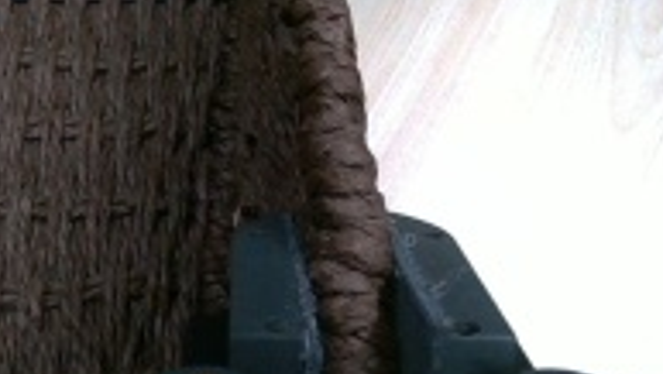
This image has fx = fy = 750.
Along the camera's viewing axis, the surface at (510, 173) is 24.7 cm out.
Of the surface at (87, 29) and the surface at (279, 265), the more remote from the camera is the surface at (87, 29).
From the viewpoint of this photo, the surface at (121, 60) is 22.4 cm away.
The distance from the camera to the surface at (626, 60) is 28.1 cm.
